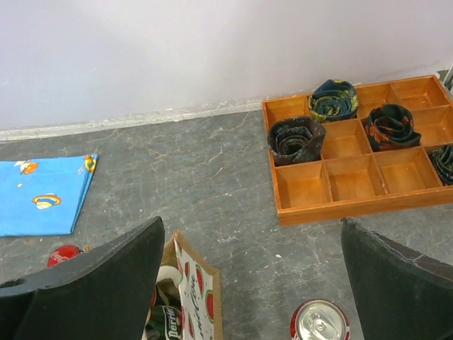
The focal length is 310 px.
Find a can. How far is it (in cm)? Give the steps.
Location: (320, 325)
Edge pixels: (290, 330), (349, 330)
Span in pixels = 349 - 290 = 59 px
Physical span ≈ 6.2 cm
Distance from the camera = focal length * physical span / span in pixels = 310 * 6.2 / 59 = 32.6 cm
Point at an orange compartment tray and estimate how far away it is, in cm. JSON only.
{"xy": [355, 181], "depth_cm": 54.7}
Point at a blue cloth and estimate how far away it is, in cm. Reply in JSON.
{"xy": [43, 191], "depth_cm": 61.5}
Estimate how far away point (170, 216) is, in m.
0.559
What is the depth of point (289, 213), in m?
0.485
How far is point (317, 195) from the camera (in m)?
0.543
